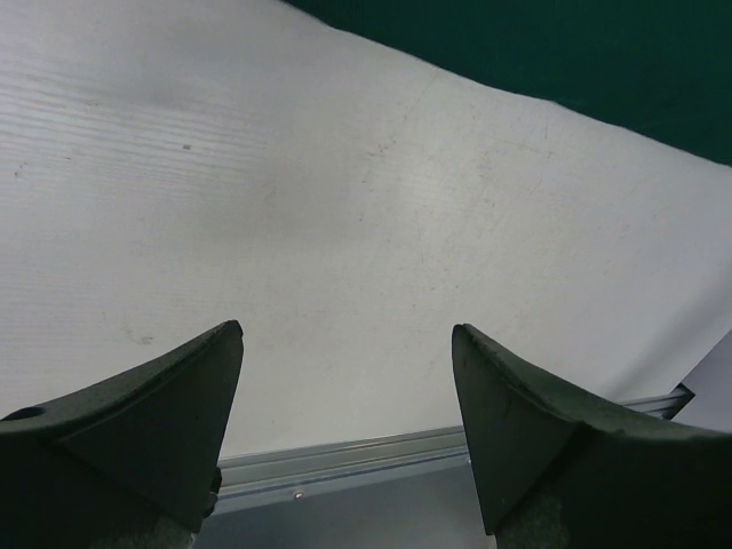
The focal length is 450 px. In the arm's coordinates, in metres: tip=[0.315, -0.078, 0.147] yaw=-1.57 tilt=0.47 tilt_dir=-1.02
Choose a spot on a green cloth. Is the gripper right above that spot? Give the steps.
Green cloth: pixel (642, 65)
Going straight down, the gripper lands at: (262, 176)
Gap right in the image ≈ 0.220 m
Gap up in the image ≈ 0.048 m
Image right, in the arm's axes = (cos(yaw), sin(yaw)) = (cos(-1.57), sin(-1.57)) = (0.001, -1.000)
Image up, in the arm's axes = (-sin(yaw), cos(yaw)) = (1.000, 0.001)
Move = gap right * image right + gap up * image up = 0.220 * (0.001, -1.000) + 0.048 * (1.000, 0.001) = (0.048, -0.220) m
Goal = tip + move = (0.315, -0.078) + (0.048, -0.220) = (0.363, -0.298) m
Distance to move = sqrt(0.048^2 + (-0.220)^2) = 0.225 m
Lined up (within 0.02 m)? 0.225 >= 0.02, so no
